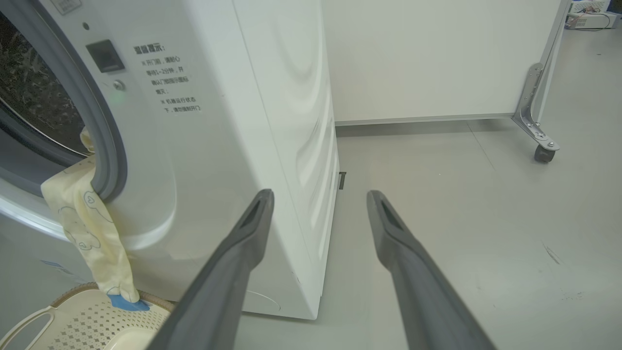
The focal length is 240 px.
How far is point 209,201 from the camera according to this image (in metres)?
0.235

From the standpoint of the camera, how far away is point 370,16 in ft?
2.182

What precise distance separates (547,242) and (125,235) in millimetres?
797

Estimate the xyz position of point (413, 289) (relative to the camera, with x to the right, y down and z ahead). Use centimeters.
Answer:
(2.9, 2.7, 6.5)

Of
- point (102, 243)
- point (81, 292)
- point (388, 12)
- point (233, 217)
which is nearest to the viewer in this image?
point (233, 217)

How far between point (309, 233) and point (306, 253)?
3.7cm

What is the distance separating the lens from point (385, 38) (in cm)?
69.3

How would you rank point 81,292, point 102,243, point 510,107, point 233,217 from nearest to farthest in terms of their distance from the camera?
point 233,217, point 102,243, point 81,292, point 510,107

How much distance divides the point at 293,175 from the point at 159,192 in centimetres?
15.5

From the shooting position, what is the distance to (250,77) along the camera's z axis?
0.191m

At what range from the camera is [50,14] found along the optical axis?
0.508ft

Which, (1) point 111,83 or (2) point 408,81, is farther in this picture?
(2) point 408,81

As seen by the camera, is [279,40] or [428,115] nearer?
[279,40]

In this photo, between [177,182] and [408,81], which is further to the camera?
[408,81]

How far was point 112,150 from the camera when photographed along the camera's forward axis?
234mm

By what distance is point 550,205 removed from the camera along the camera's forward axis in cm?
55.4

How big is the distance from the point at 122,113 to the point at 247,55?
0.395 ft

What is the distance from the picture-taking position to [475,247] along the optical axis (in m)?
0.510

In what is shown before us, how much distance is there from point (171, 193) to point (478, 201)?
687mm

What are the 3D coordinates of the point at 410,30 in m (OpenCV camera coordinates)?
(0.298, -0.468, 0.669)

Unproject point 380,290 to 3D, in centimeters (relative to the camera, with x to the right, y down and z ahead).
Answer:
(14.8, 19.5, 47.7)

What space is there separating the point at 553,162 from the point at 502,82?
28.2cm

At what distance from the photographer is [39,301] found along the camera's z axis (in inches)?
22.54
